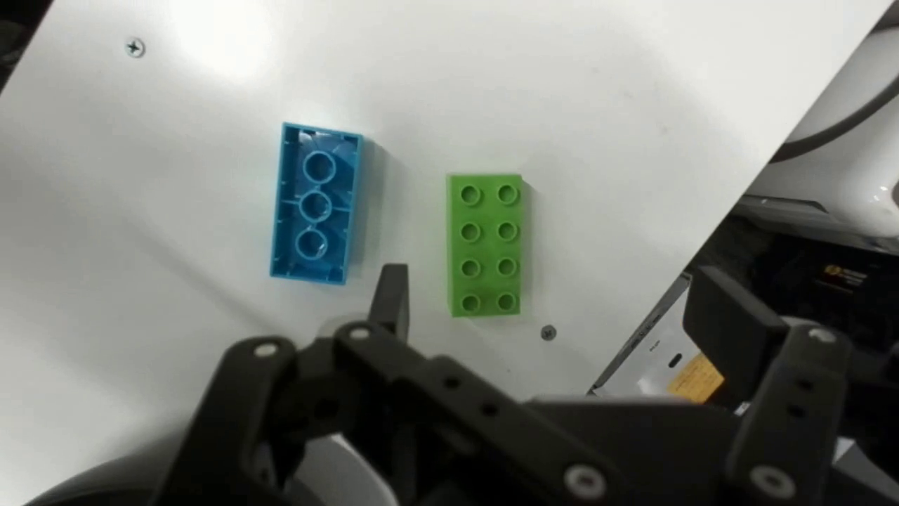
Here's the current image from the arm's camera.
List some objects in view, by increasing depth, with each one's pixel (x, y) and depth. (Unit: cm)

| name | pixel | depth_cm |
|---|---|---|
| blue toy brick | [319, 175] | 21.9 |
| green toy brick | [485, 211] | 22.9 |

